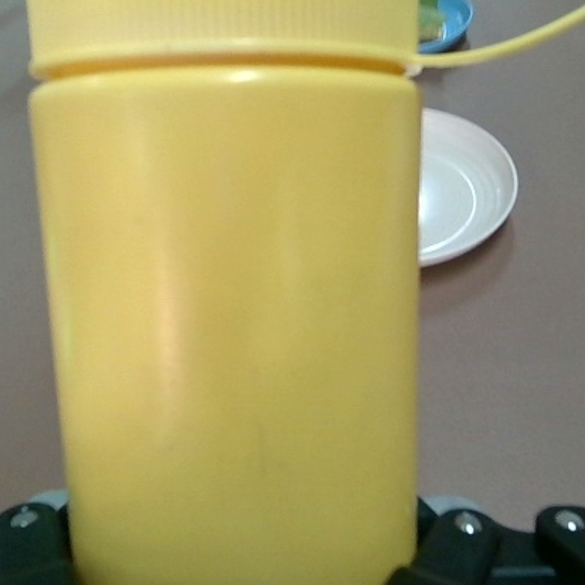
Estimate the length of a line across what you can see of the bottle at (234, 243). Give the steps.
True size: about 5.2 cm
Edge pixels: (44, 248), (416, 240)
Size in pixels = sqrt((416 - 44)^2 + (248 - 240)^2) = 372 px
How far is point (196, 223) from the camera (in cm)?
7.0
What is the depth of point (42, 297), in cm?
44.4
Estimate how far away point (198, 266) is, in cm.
7.1
